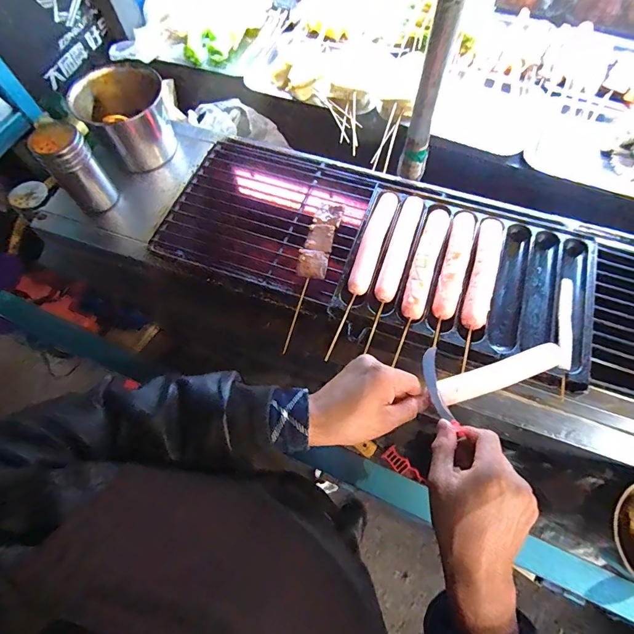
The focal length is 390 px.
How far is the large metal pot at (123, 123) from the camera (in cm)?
60.5
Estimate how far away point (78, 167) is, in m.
0.54
